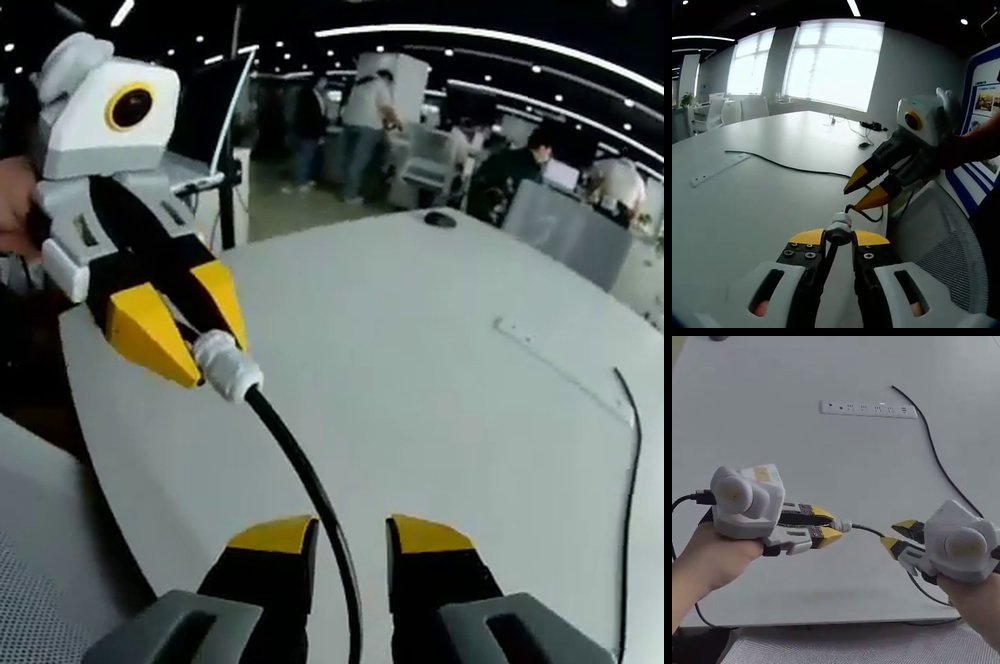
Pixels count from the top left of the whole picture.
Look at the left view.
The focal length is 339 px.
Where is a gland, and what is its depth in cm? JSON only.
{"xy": [222, 365], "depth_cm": 12.3}
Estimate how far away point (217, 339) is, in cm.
12.8
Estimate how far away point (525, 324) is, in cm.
55.4
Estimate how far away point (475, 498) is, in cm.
29.0
